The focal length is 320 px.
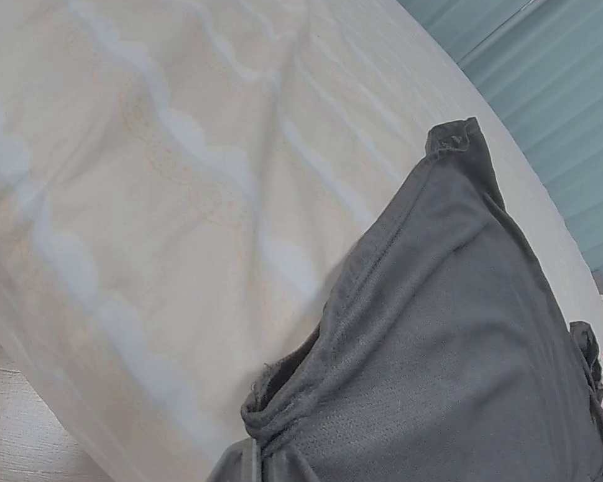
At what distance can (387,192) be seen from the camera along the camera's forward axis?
9.03 inches

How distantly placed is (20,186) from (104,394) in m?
0.088

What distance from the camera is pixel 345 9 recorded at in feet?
1.530

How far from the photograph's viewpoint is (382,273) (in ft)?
0.552

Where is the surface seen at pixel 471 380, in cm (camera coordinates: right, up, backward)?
(11.2, -8.6, -18.5)

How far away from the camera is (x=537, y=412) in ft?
0.771

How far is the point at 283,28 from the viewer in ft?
0.868

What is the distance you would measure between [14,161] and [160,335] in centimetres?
9.1

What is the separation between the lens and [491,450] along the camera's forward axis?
17.7cm

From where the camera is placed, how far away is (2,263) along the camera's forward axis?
103 mm

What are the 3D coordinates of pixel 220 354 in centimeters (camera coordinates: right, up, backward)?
(-2.8, -4.0, -10.6)

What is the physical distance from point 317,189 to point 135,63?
0.117m

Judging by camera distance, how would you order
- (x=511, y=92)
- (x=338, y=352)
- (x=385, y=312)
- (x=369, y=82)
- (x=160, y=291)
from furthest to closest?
1. (x=511, y=92)
2. (x=369, y=82)
3. (x=385, y=312)
4. (x=338, y=352)
5. (x=160, y=291)

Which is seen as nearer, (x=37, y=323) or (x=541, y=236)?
(x=37, y=323)

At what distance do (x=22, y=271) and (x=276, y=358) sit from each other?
0.108 m

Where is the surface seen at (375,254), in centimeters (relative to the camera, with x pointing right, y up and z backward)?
(3.9, -0.7, -17.3)

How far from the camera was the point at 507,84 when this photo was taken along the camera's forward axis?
132.0 centimetres

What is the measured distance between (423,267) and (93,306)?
0.176 meters

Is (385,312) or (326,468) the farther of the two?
(385,312)

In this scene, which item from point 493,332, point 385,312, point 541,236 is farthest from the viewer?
point 541,236

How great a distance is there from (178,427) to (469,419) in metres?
0.174

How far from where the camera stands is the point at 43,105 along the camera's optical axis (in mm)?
106

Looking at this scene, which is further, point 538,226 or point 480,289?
point 538,226
